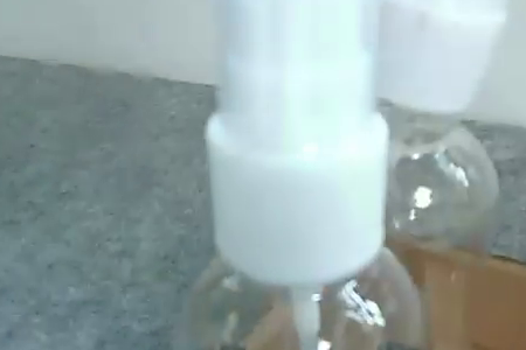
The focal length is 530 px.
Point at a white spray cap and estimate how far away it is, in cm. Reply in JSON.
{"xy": [443, 14], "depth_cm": 8.1}
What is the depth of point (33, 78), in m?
0.355
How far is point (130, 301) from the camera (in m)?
0.208
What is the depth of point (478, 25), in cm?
8.2
